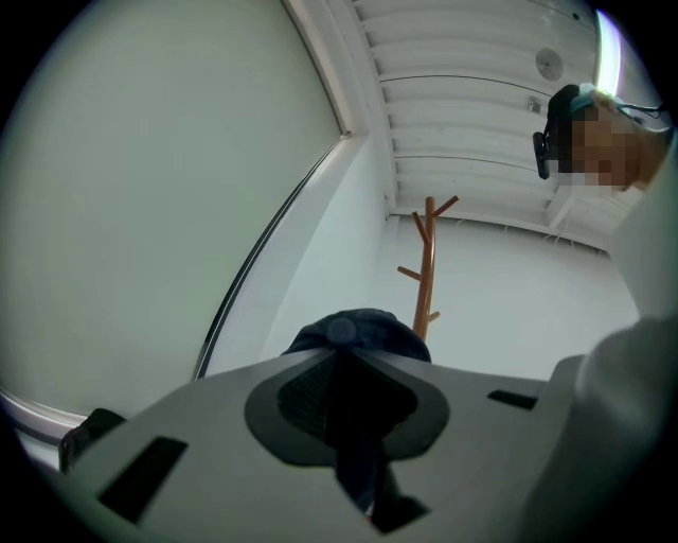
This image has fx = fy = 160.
> depth from camera for the point at (404, 285)
Use a full sentence.
The depth of the point at (404, 285) is 49.8 inches.
> Does the point at (418, 235) lie beyond 100 inches of the camera?
No.
> Distance between the point at (432, 375) and the point at (398, 142) please
Use a full sentence.
The estimated distance from the point at (398, 142) to the point at (432, 375) is 61.4 inches.
> What is the distance between the camera and the point at (241, 194)? Use a full sentence.
The camera sees the point at (241, 194) at a depth of 18.5 inches.
